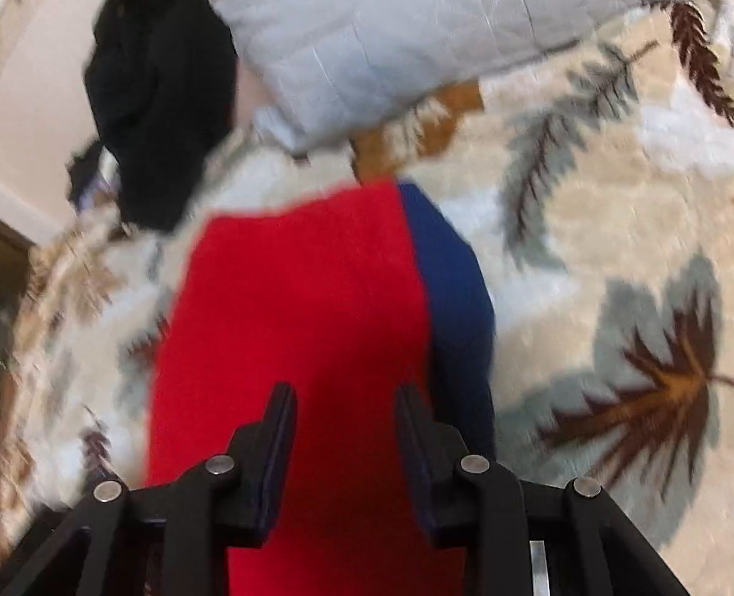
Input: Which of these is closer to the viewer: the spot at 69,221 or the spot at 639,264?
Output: The spot at 639,264, I think.
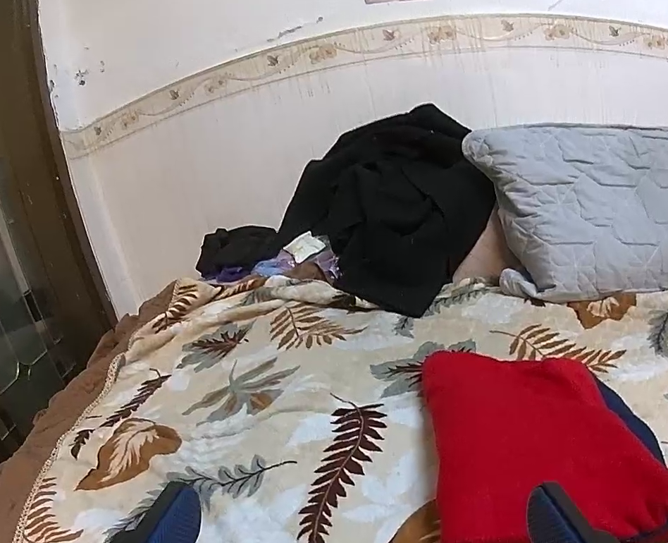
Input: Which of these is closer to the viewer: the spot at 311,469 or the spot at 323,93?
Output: The spot at 311,469, I think.
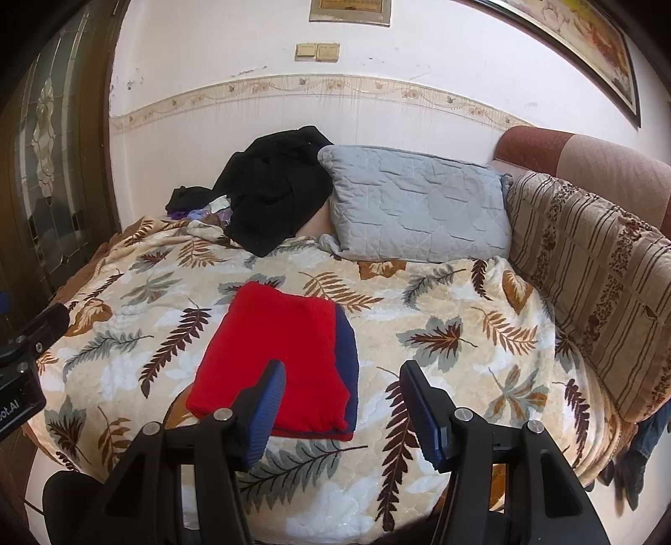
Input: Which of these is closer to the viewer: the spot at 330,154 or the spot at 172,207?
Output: The spot at 330,154, I think.
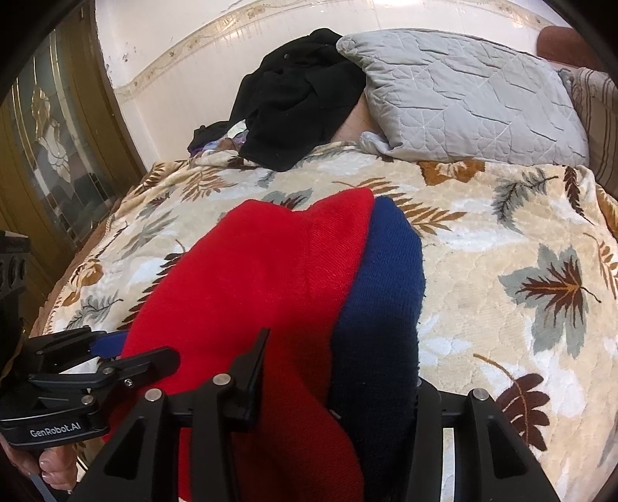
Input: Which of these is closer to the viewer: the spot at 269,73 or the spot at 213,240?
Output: The spot at 213,240, I think.
